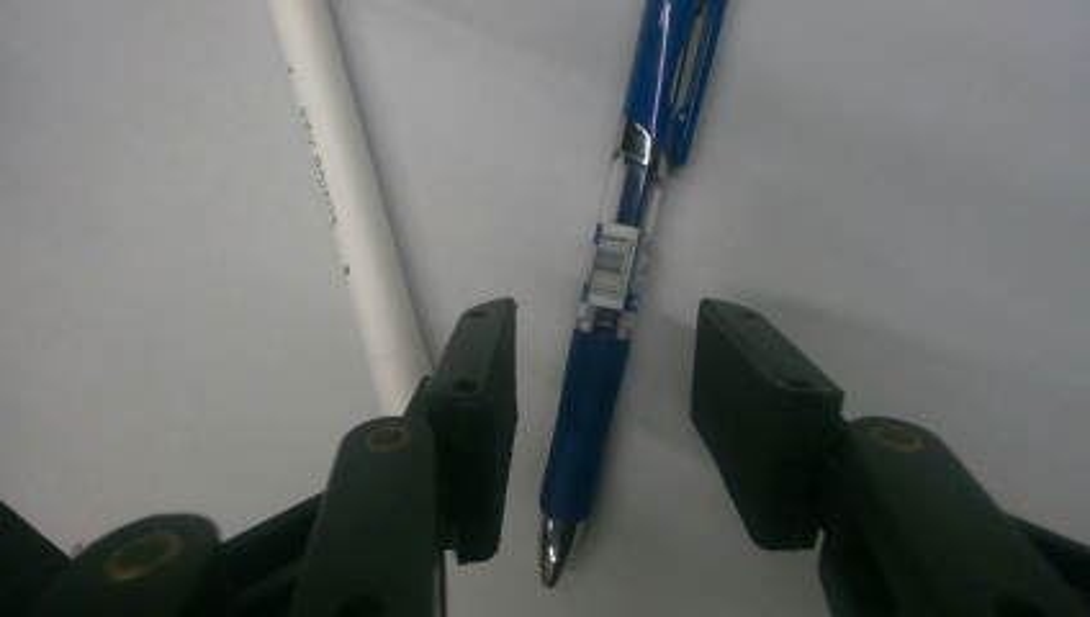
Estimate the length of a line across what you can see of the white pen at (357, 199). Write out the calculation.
Real span ≈ 1.2 cm
Opposite edges: (329, 208), (381, 193)
Apparent span = √((381 − 329)² + (208 − 193)²) = 54 px
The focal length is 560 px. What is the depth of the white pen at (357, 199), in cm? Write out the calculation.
Depth = focal length × real span ÷ apparent span = 560 × 1.2 ÷ 54 = 12.4 cm
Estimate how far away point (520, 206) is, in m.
0.125
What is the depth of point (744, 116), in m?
0.114
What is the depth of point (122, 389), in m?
0.150
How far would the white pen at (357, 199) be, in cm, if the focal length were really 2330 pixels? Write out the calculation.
Depth = focal length × real span ÷ apparent span = 2330 × 1.2 ÷ 54 = 51.8 cm
